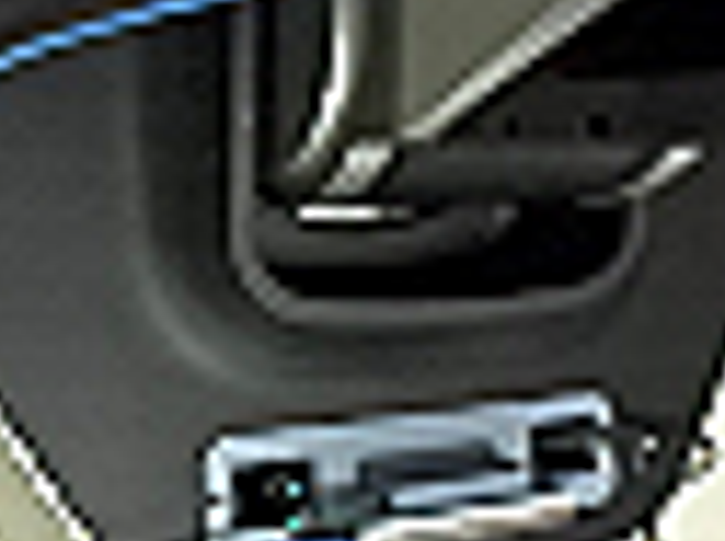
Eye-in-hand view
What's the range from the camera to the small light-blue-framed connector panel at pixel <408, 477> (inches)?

19 in.

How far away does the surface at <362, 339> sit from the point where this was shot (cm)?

47 cm.

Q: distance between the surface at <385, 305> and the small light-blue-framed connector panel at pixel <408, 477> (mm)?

84 mm.

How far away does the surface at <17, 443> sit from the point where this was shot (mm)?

384 mm.

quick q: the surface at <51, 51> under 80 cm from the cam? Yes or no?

Yes.

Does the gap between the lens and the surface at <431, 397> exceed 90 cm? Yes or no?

No.

